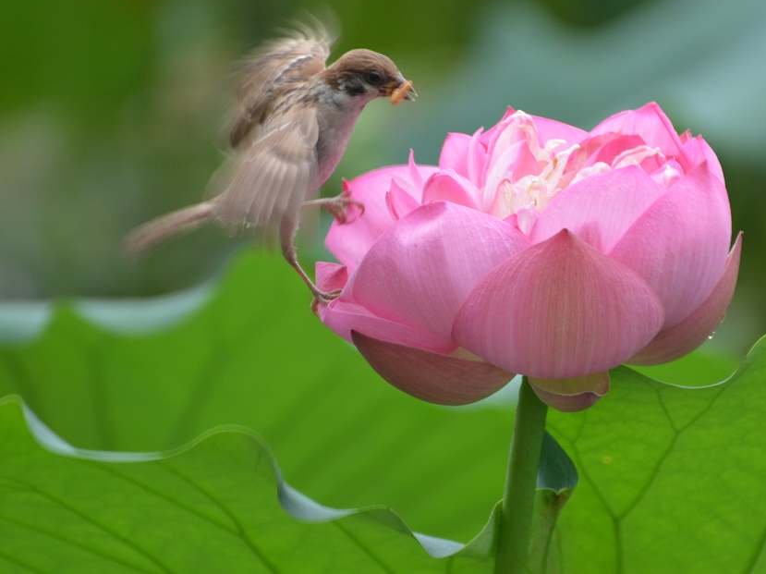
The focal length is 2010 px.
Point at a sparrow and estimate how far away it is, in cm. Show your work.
Position in the image: (286, 141)
Endpoints: (136, 252), (358, 51)
Span in pixels = sqrt((358 - 136)**2 + (252 - 51)**2) = 299 px
True span ~ 13.1 cm
Depth = focal length * true span / span in pixels = 2010 * 13.1 / 299 = 88.1 cm
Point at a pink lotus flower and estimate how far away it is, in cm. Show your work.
Position in the image: (535, 257)
Endpoints: (319, 308), (727, 217)
Span in pixels = sqrt((727 - 319)**2 + (308 - 217)**2) = 418 px
True span ~ 15.8 cm
Depth = focal length * true span / span in pixels = 2010 * 15.8 / 418 = 76.0 cm
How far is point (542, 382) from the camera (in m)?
0.763
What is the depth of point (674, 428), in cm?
83.3
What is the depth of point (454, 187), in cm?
78.1
